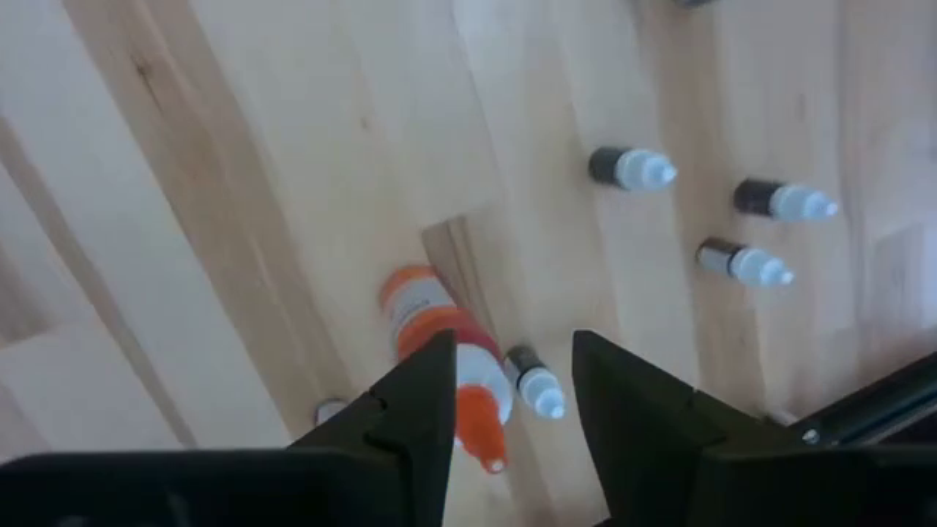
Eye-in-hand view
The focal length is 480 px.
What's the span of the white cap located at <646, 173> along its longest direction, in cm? 2.5 cm
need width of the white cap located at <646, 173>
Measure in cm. 1.7 cm
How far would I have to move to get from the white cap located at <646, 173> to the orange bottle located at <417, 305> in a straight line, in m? 0.110 m
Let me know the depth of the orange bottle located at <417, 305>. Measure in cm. 17.4 cm
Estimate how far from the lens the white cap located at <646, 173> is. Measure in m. 0.199 m
